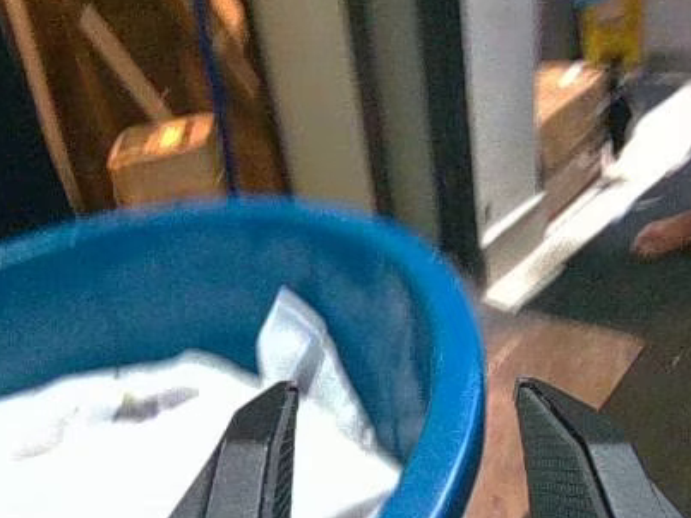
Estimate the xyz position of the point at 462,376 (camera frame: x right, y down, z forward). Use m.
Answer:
(0.032, 0.033, 0.192)

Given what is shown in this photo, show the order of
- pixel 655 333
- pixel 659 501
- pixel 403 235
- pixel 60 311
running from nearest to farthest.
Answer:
1. pixel 659 501
2. pixel 403 235
3. pixel 60 311
4. pixel 655 333

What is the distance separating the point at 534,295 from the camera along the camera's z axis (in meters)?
1.125

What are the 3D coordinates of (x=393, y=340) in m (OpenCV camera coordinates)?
(0.020, 0.033, 0.281)

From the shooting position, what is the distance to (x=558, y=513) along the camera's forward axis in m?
0.090

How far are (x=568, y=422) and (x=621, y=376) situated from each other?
2.970ft

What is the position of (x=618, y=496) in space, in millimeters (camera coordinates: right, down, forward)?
(31, 27, 78)

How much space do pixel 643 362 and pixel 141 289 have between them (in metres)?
0.779

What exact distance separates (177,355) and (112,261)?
0.061 metres

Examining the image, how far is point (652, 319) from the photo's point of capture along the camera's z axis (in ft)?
3.323

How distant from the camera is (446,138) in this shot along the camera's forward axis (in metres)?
1.058

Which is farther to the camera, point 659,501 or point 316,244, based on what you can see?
point 316,244

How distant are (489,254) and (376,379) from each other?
880mm

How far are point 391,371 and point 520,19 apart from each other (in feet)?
3.124

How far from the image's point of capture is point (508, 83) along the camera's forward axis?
1.117 metres

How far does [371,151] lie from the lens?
98.0cm

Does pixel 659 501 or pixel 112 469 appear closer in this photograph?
pixel 659 501

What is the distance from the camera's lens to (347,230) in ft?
0.978

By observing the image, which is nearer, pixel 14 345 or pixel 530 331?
pixel 14 345

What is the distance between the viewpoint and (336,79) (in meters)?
0.986

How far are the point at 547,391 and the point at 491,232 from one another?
3.511ft

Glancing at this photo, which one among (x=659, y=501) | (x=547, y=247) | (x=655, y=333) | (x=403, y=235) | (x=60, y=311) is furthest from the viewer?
(x=547, y=247)

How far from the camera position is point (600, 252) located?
1206 millimetres
